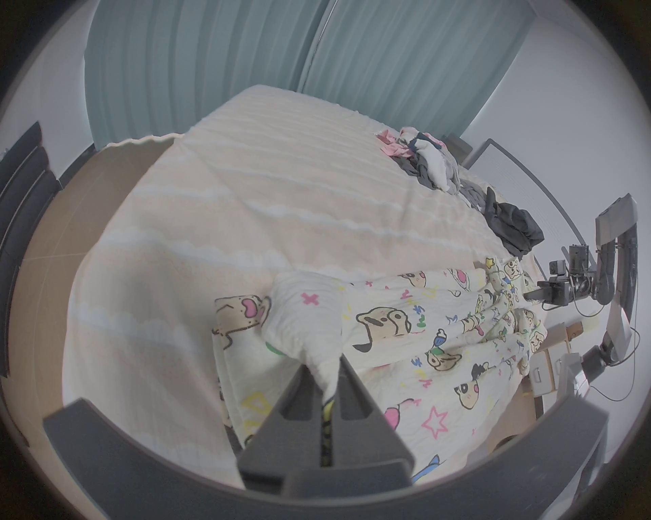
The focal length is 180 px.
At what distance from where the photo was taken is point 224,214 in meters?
0.161

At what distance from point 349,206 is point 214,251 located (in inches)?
7.11

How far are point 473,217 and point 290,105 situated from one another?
2.586ft

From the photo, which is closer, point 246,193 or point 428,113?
point 246,193

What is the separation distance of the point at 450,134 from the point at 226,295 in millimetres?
2378

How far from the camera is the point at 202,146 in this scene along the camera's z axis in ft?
0.736

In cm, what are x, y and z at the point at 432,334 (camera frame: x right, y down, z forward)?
(8.5, 5.9, 12.0)

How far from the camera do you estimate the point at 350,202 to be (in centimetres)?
24.6

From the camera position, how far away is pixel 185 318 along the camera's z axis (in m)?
0.098

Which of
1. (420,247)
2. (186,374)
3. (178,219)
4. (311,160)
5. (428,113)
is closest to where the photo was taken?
(186,374)

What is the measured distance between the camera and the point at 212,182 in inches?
7.11

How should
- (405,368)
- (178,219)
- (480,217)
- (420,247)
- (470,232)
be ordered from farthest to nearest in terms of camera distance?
(480,217) > (470,232) > (420,247) > (178,219) > (405,368)

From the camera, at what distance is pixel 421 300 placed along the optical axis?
0.142 metres

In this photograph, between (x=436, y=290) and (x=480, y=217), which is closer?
(x=436, y=290)

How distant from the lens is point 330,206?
0.743 ft

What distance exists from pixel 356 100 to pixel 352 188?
1334 millimetres

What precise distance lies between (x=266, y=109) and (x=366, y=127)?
451mm

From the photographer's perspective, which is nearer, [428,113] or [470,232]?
[470,232]

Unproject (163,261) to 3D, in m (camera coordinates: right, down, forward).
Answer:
(-0.132, 0.001, 0.113)

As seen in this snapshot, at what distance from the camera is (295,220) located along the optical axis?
189 millimetres

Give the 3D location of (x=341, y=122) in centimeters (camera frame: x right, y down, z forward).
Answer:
(6.1, -52.8, 56.4)

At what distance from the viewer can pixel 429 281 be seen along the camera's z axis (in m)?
0.175

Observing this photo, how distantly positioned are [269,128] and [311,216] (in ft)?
0.971
